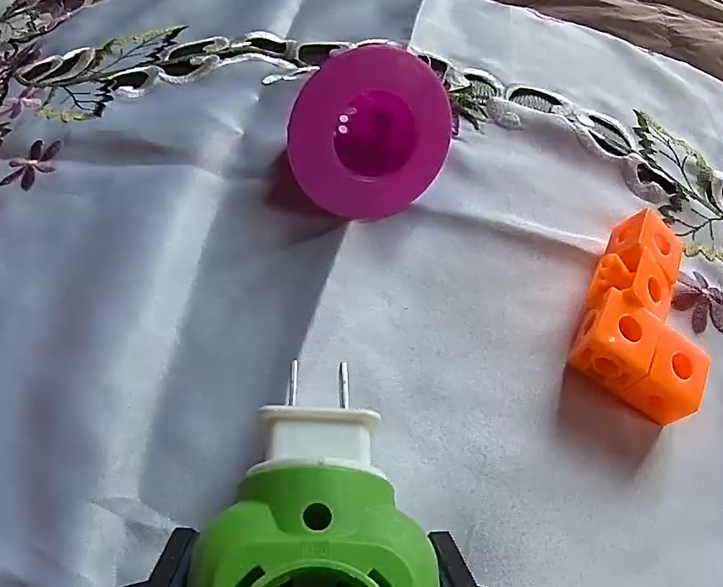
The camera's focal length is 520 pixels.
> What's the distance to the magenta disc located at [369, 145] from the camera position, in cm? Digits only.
16.1
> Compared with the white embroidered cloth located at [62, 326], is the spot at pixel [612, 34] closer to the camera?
no
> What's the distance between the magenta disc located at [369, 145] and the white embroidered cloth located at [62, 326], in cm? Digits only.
11.0
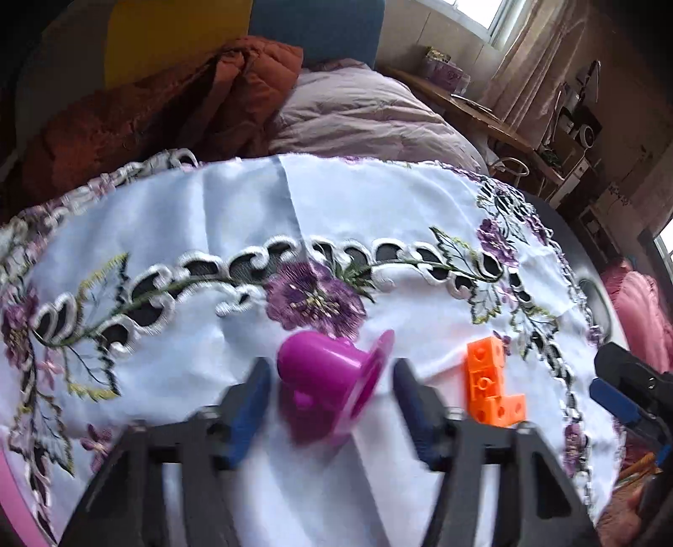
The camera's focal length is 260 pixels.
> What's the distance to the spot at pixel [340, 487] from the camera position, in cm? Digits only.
9.9
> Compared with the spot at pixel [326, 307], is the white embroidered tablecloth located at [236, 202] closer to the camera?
no
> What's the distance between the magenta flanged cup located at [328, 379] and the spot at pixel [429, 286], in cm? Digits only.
11.4
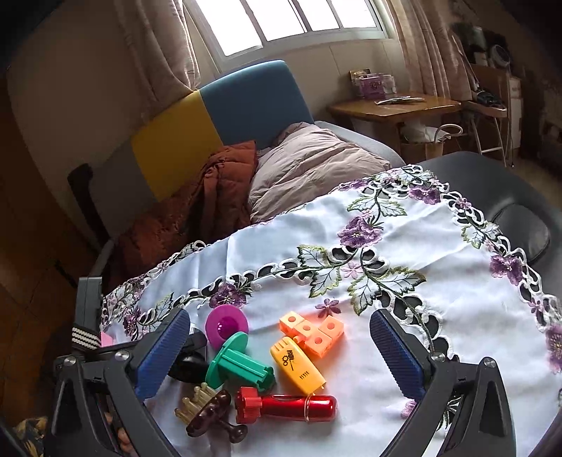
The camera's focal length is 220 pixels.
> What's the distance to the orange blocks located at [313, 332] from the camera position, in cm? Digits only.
20.1
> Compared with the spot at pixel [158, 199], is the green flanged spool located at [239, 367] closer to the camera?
yes
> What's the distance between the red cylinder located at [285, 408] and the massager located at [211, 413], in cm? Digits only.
6.5
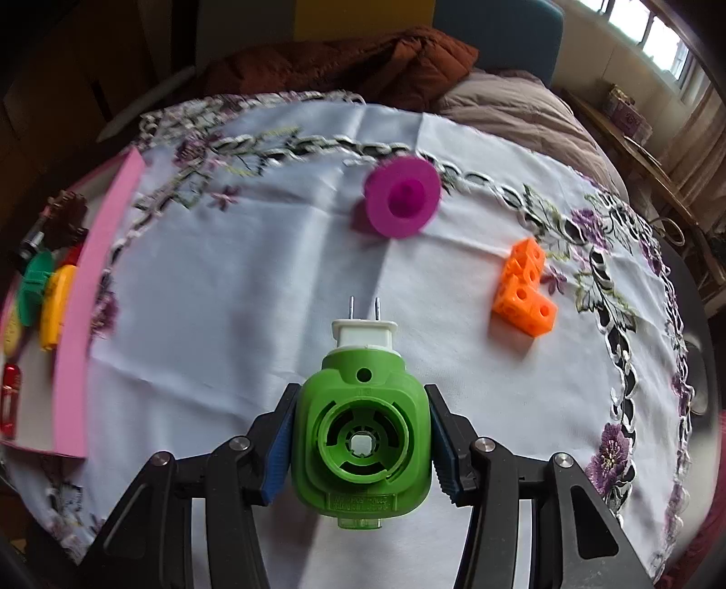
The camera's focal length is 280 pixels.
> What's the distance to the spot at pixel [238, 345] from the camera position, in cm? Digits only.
14.2
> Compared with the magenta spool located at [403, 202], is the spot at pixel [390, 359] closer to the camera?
yes
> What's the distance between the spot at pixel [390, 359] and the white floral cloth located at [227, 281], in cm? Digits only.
11.6
